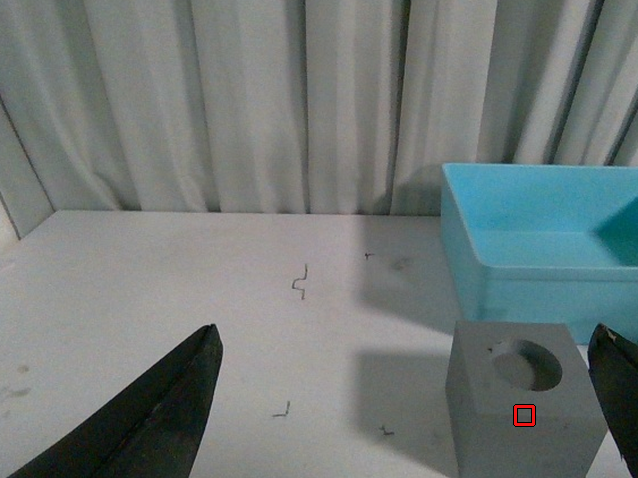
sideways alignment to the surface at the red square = right by 0.101 meters
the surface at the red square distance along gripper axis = 0.115 meters
